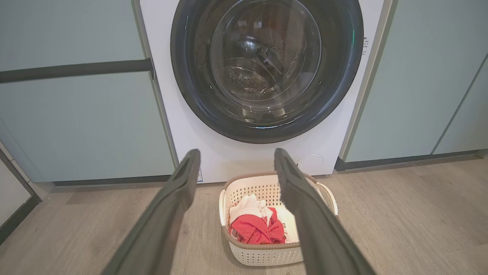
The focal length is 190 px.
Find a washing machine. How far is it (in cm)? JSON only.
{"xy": [260, 60], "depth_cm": 52.7}
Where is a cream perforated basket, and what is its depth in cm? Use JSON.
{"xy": [260, 255], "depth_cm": 44.9}
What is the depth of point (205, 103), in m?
0.542
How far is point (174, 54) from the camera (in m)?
0.460
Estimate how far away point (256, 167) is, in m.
0.723
